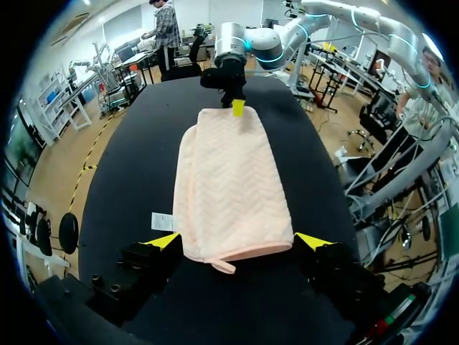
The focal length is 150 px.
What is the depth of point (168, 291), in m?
0.187
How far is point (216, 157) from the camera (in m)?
0.291
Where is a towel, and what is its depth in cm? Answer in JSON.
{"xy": [232, 215], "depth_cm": 23.0}
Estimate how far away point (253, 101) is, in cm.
47.2
